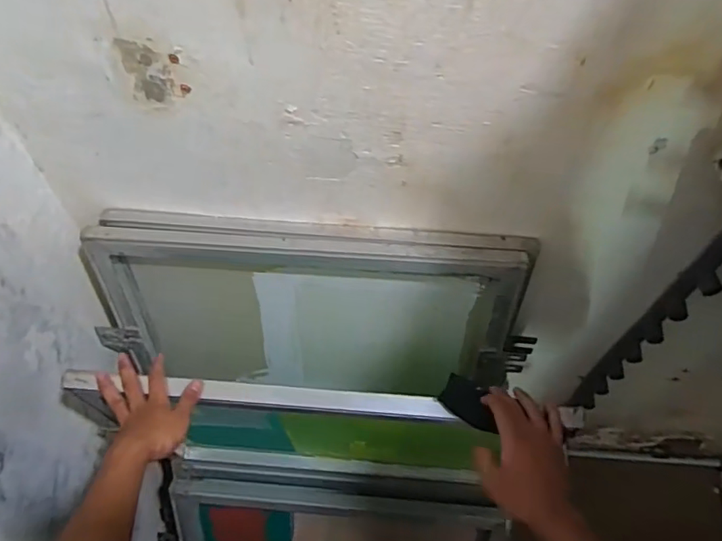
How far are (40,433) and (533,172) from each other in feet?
2.716

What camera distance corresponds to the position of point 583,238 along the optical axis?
32.31 inches

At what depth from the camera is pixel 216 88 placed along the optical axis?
649 mm

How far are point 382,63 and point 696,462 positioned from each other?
4.747 ft

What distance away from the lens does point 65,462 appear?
891mm

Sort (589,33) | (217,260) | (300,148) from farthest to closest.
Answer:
(217,260), (300,148), (589,33)

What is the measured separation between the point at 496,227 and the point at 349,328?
0.336m

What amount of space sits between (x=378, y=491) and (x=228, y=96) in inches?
32.99

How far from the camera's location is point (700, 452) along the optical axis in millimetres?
1457

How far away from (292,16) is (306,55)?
4.9 centimetres

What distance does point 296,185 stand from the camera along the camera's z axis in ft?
2.544

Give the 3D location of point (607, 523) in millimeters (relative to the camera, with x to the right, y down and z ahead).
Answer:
(673, 690, 1481)

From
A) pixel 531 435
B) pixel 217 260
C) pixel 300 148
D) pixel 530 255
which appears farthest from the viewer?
pixel 217 260

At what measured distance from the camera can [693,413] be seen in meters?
1.396

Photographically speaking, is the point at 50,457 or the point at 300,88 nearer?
the point at 300,88

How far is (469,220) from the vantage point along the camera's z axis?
82.3 cm

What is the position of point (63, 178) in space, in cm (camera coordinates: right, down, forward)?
(-44.7, -13.9, 81.4)

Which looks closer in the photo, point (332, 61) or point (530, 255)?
point (332, 61)

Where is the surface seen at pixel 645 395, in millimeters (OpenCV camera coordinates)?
(740, 326, 1409)

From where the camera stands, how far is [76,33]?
601 millimetres

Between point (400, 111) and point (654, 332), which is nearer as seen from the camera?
point (400, 111)

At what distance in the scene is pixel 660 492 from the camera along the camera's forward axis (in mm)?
1464

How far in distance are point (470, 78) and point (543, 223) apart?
299mm
